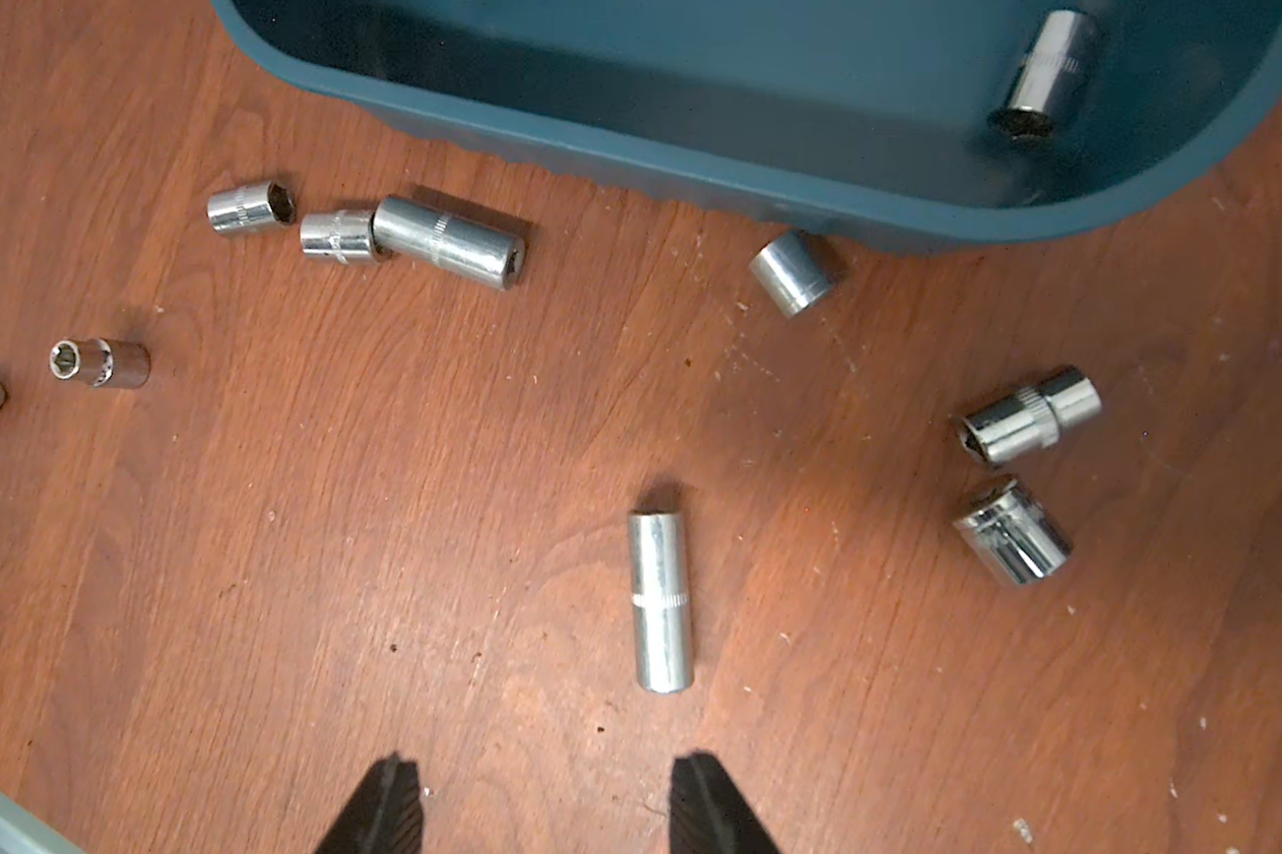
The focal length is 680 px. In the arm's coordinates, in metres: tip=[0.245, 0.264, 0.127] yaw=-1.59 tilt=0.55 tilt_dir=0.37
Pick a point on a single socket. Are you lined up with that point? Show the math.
Single socket: at (795, 271)
Spot straight below the gripper: (645, 622)
Error right in the picture ~ 0.042 m
Error up in the picture ~ 0.092 m
Picture right, in the arm's axes = (cos(yaw), sin(yaw)) = (cos(-1.59), sin(-1.59)) = (-0.019, -1.000)
Picture up, in the arm's axes = (-sin(yaw), cos(yaw)) = (1.000, -0.019)
Move = error right * picture right + error up * picture up = 0.042 * (-0.019, -1.000) + 0.092 * (1.000, -0.019) = (0.091, -0.044) m
Target = tip + move = (0.245, 0.264) + (0.091, -0.044) = (0.336, 0.220) m
Distance to move = sqrt(0.091**2 + (-0.044)**2) = 0.101 m
Lined up (within 0.02 m)? 0.101 >= 0.02, so no
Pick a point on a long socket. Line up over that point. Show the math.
Long socket: at (659, 599)
Spot straight below the gripper: (645, 622)
Error right in the picture ~ 0.004 m
Error up in the picture ~ 0.006 m
Picture right, in the arm's axes = (cos(yaw), sin(yaw)) = (cos(-1.59), sin(-1.59)) = (-0.019, -1.000)
Picture up, in the arm's axes = (-sin(yaw), cos(yaw)) = (1.000, -0.019)
Move = error right * picture right + error up * picture up = 0.004 * (-0.019, -1.000) + 0.006 * (1.000, -0.019) = (0.006, -0.004) m
Target = tip + move = (0.245, 0.264) + (0.006, -0.004) = (0.251, 0.260) m
Distance to move = sqrt(0.006**2 + (-0.004)**2) = 0.007 m
Lined up to begin with (within 0.02 m)? 0.007 < 0.02, so yes
